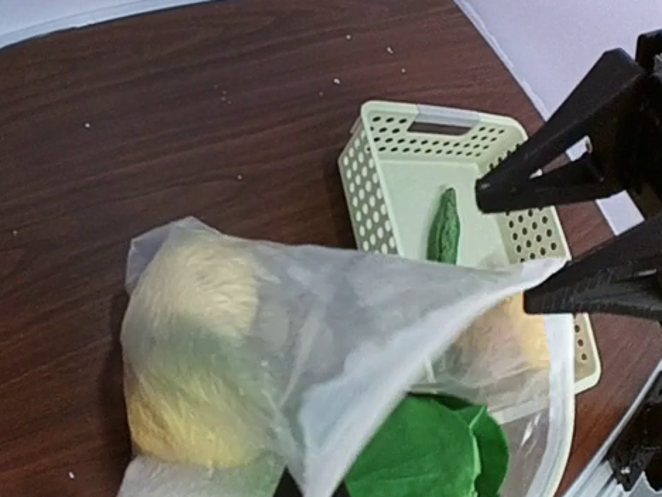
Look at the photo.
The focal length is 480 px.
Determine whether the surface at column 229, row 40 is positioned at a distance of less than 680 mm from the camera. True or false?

True.

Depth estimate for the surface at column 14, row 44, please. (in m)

Around 0.39 m.

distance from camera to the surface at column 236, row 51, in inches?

Around 19 in.

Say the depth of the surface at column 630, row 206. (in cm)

Around 63 cm.

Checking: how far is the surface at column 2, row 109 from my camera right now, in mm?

Around 361 mm.

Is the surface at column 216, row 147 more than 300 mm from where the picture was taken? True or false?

True.

